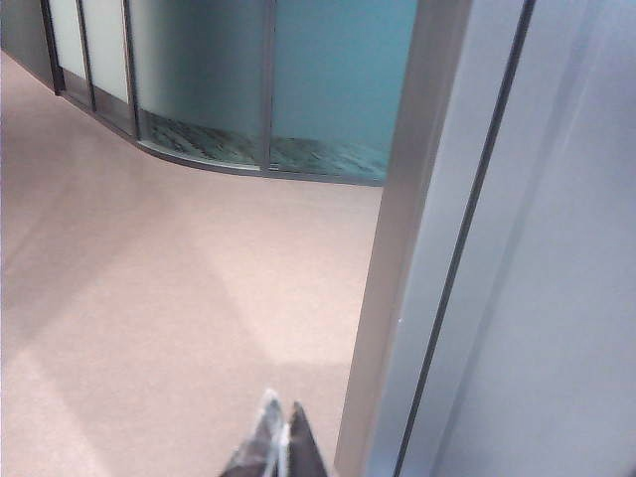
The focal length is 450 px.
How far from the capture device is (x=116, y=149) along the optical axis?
2.813m

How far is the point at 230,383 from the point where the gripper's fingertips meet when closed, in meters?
1.279

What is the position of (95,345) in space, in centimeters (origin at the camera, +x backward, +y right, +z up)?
(-135.8, -69.0, -31.6)

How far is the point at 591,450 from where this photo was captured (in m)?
0.373

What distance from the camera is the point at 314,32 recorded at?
2386mm

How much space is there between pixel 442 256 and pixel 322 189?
239.5 cm

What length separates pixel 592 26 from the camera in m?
0.212

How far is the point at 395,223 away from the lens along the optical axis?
0.290m

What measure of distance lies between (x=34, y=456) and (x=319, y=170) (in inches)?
81.70

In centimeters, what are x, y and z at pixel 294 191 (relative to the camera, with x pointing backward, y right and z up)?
(-256.0, -18.1, 27.5)

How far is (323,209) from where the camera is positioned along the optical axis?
2.398m

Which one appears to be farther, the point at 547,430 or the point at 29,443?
the point at 29,443

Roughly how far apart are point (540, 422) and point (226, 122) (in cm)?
251.3

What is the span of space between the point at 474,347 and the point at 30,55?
14.686 ft

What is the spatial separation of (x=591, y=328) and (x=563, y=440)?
0.378 feet

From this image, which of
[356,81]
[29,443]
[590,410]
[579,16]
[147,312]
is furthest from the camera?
[356,81]

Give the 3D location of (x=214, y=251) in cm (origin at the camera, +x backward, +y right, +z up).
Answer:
(-189.7, -47.2, -5.1)

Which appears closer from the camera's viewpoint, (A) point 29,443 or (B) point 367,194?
(A) point 29,443

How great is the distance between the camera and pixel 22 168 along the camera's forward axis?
241.4 centimetres

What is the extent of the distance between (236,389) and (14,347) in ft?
2.167

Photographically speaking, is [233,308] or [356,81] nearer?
[233,308]

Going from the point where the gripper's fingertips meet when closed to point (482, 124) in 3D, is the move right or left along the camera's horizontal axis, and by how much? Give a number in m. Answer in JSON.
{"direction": "right", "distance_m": 0.087}

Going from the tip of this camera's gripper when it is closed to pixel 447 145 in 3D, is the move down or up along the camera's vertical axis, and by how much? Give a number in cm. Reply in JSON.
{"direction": "up", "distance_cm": 8.6}

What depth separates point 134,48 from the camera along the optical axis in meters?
2.614

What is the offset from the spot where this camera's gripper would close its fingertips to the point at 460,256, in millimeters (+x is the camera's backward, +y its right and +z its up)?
(-167, 87, 28)

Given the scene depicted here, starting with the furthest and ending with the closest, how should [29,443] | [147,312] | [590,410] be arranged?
[147,312] > [29,443] > [590,410]

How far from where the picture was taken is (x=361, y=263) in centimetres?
195.2
